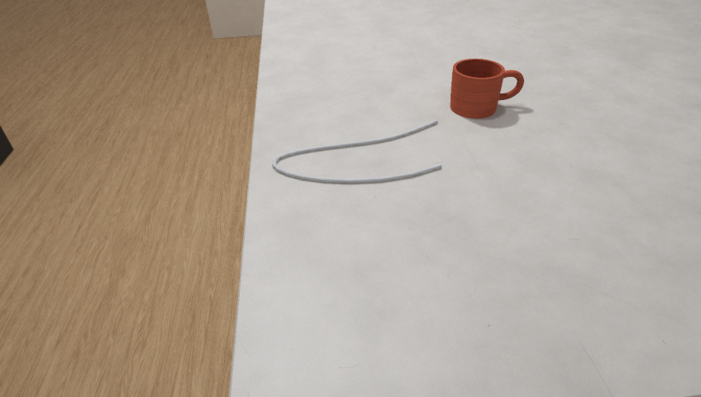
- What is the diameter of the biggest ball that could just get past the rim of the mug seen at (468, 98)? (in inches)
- 2.5 inches
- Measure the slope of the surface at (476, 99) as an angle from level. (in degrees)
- 88°
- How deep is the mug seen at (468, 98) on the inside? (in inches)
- 2.4 inches
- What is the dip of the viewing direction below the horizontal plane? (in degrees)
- 38°
